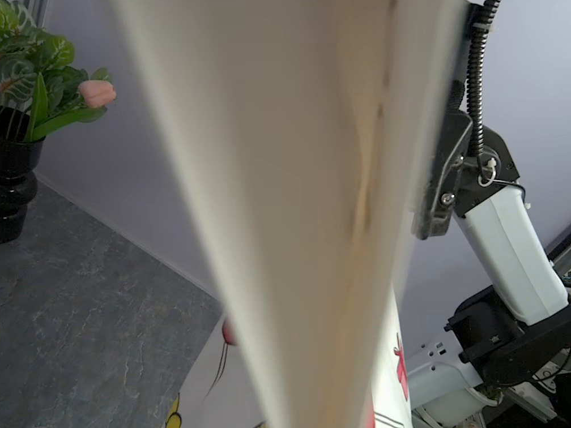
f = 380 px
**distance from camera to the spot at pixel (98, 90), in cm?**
55

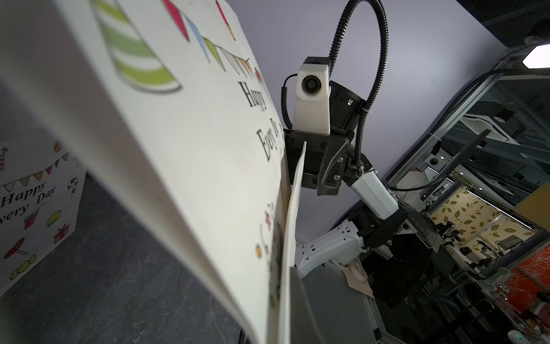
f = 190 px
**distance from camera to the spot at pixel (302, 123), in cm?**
23

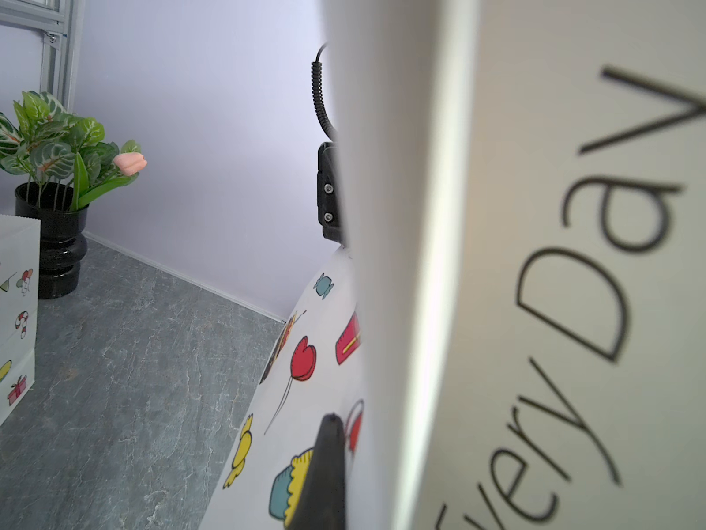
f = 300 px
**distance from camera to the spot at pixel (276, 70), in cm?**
60

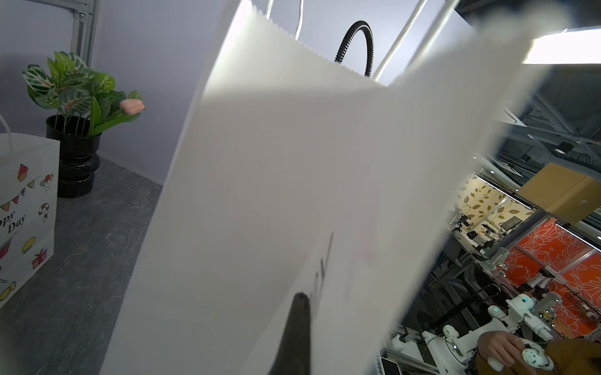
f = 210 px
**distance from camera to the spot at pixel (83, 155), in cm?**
52

